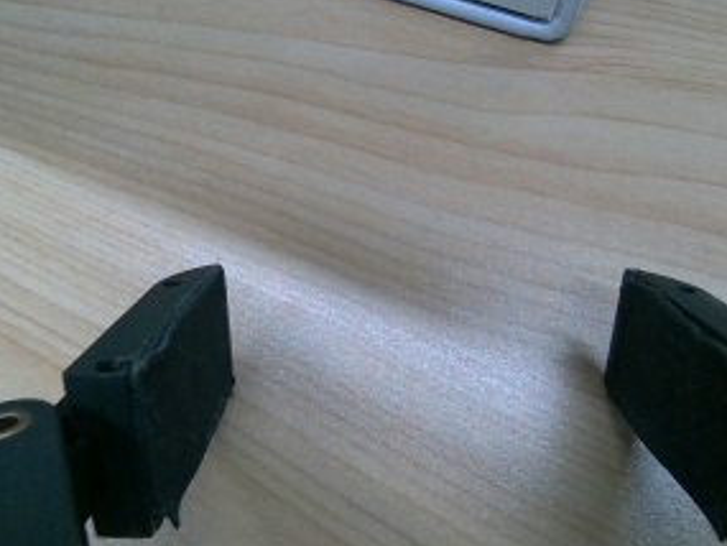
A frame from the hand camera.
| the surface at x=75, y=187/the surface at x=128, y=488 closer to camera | The surface at x=128, y=488. |
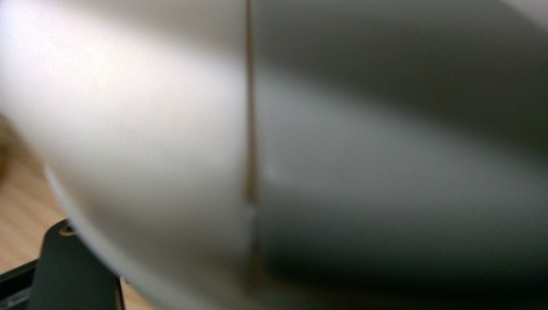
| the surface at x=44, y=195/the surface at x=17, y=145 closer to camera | The surface at x=44, y=195. |
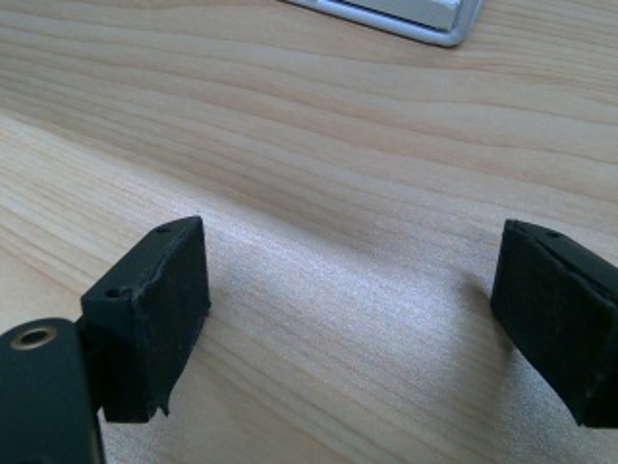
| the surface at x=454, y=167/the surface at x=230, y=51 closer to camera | The surface at x=454, y=167. |
